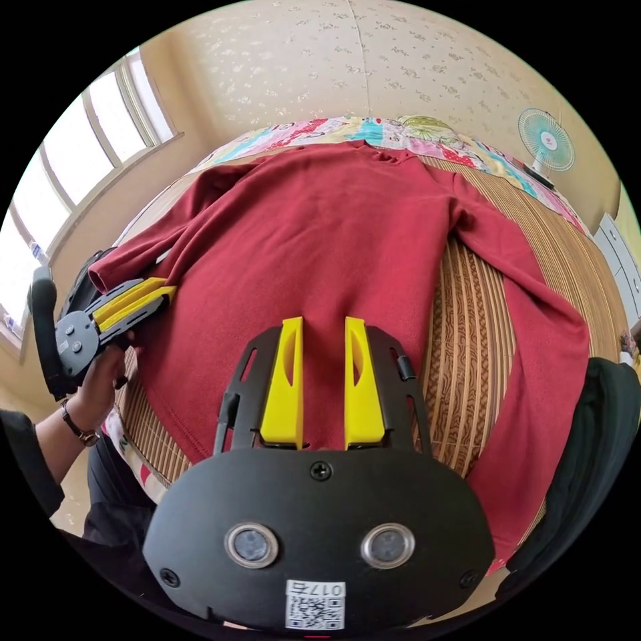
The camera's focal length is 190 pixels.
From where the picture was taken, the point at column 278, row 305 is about 15.3 cm away.
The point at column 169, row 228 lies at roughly 24.2 cm from the camera.
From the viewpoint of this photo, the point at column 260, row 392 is 7.4 cm away.
